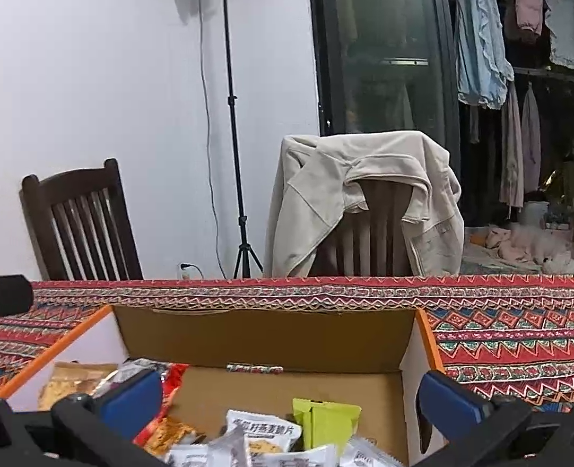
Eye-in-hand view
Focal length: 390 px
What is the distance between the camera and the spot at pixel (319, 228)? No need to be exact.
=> Depth: 1.12 meters.
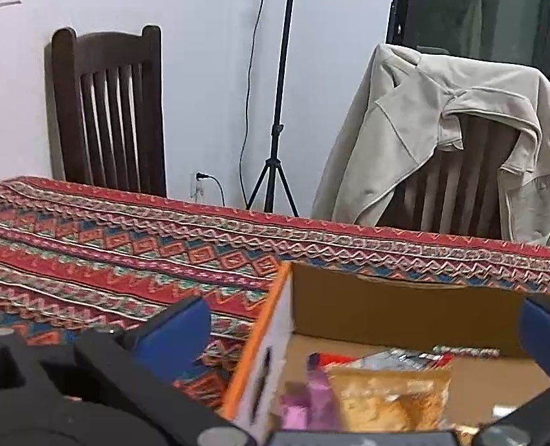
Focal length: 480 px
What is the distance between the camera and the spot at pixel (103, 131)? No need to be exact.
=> Depth: 0.92 meters.
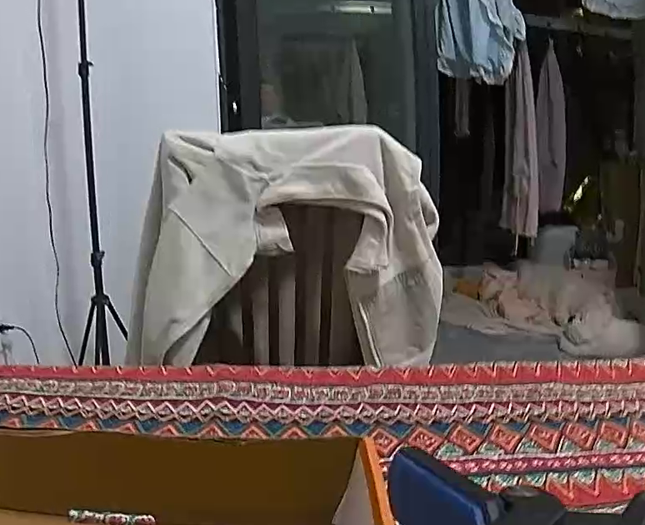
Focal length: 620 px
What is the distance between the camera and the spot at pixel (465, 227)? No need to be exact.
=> Depth: 3.40 meters.
